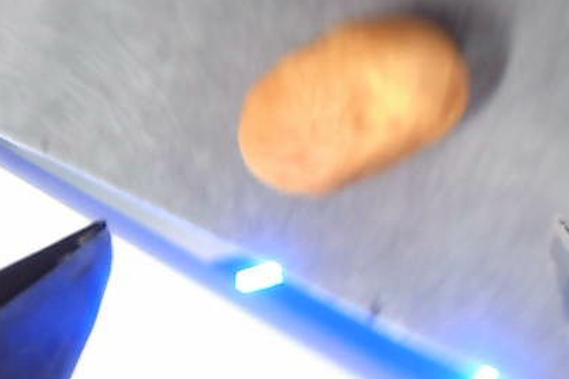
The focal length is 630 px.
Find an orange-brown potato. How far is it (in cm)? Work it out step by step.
Location: (378, 89)
Edges: (243, 155), (456, 49)
Size in pixels = sqrt((456 - 243)**2 + (155 - 49)**2) = 238 px
True size ~ 9.2 cm
Depth = focal length * true size / size in pixels = 630 * 9.2 / 238 = 24.4 cm
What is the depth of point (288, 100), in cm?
23.9
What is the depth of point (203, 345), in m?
0.329
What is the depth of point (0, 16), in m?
0.394
